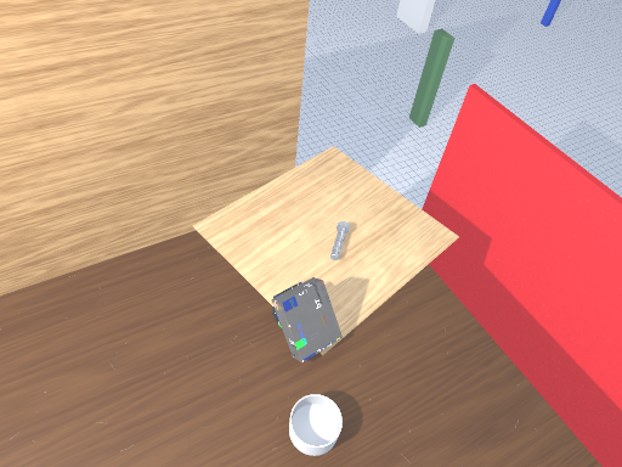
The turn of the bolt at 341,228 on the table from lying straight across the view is 75°.
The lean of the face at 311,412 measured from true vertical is 90°.
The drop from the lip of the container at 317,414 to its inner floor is 0.038 metres.
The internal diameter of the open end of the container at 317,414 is 0.085 metres.
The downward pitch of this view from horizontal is 49°.
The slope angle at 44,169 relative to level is 90°.
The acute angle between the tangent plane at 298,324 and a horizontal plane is 49°.
